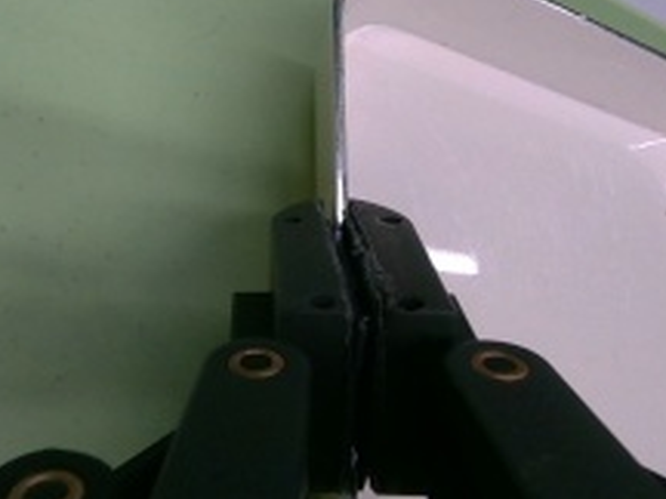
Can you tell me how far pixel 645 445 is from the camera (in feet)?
0.584

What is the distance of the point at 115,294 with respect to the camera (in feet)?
0.363

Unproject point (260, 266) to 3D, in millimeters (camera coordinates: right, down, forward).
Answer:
(-14, 3, 130)

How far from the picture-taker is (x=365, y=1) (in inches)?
6.23

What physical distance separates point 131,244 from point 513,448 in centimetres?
7.9

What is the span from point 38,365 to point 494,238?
11.1 centimetres

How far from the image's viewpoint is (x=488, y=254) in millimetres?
166

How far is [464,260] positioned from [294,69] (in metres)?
0.060

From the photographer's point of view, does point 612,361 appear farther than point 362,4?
Yes

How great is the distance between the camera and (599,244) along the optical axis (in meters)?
0.190

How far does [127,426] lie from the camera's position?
10.5 centimetres

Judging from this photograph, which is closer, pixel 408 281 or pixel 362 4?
pixel 408 281

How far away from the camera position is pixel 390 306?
7.8 centimetres

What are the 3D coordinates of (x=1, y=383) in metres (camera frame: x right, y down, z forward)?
(-0.049, 0.020, 0.095)

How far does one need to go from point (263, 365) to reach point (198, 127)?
0.249 feet

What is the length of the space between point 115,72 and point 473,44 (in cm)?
9.5

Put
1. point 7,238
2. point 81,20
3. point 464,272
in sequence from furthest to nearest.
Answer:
1. point 464,272
2. point 81,20
3. point 7,238

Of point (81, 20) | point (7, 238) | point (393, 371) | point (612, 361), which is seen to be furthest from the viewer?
point (612, 361)

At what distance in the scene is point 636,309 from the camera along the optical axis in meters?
0.191

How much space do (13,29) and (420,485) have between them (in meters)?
0.103

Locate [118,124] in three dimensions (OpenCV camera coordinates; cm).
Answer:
(-4.0, -2.4, 12.2)

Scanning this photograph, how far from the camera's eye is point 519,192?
7.05 inches

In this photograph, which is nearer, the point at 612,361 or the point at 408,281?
the point at 408,281
